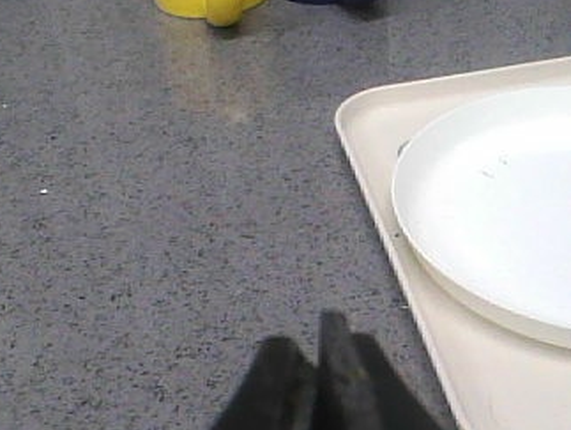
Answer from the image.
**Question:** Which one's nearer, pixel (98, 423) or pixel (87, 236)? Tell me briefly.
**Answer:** For pixel (98, 423) versus pixel (87, 236), closer to the camera is pixel (98, 423).

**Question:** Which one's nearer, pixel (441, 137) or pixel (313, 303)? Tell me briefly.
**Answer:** For pixel (441, 137) versus pixel (313, 303), closer to the camera is pixel (313, 303).

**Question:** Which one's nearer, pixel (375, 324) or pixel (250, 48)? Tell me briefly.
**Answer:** For pixel (375, 324) versus pixel (250, 48), closer to the camera is pixel (375, 324).

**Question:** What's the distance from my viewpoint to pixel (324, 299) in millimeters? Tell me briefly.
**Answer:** The camera sees pixel (324, 299) at a depth of 367mm.

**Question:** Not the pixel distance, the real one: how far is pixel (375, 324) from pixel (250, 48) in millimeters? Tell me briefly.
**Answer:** The segment joining pixel (375, 324) and pixel (250, 48) has a length of 272mm.

